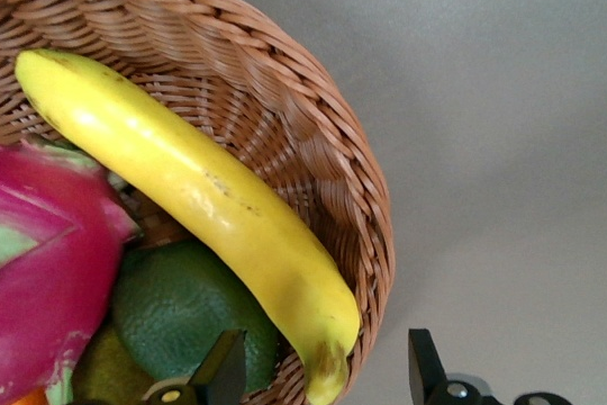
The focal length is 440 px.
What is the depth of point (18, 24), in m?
0.17
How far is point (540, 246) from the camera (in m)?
0.26
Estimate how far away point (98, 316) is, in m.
0.19
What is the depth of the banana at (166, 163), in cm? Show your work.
Real span ≈ 16.6 cm
Opposite edges: (63, 52), (346, 355)
Span in pixels = √((346 - 63)² + (355 - 52)²) = 415 px
Distance = focal length × real span / span in pixels = 440 × 16.6 / 415 = 17.6 cm
